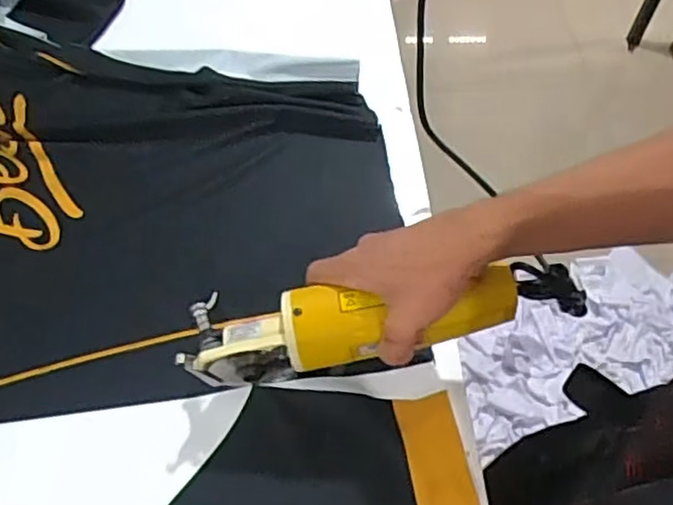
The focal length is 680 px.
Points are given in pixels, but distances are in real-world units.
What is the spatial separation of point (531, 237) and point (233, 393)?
0.26 metres

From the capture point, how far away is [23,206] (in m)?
0.65

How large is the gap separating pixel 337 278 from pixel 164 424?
0.600ft

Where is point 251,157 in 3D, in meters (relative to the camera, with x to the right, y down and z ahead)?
(-0.084, -0.094, 0.678)

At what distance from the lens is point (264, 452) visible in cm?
52.7

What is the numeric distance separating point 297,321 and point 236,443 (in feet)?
0.38

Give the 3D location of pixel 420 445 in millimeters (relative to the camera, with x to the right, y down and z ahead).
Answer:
(65, 149, 530)

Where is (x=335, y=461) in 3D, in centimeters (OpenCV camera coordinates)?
(-0.1, 16.0, 52.7)

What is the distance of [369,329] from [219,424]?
14.7cm

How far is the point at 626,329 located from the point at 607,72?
0.97 m

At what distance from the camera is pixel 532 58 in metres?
1.97

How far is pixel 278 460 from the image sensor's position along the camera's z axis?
0.53 meters

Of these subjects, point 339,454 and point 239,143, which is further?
point 239,143

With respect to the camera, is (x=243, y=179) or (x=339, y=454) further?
(x=243, y=179)

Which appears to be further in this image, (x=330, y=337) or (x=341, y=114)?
(x=341, y=114)

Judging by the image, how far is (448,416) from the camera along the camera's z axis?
1.791ft

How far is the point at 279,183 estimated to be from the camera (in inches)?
26.60

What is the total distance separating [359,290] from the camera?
489mm

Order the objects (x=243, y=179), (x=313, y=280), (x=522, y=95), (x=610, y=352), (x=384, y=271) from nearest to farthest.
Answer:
(x=384, y=271)
(x=313, y=280)
(x=243, y=179)
(x=610, y=352)
(x=522, y=95)

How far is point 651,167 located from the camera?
0.41m

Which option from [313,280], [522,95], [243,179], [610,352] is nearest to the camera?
[313,280]

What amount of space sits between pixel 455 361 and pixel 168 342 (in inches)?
9.47

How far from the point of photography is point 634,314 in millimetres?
1476
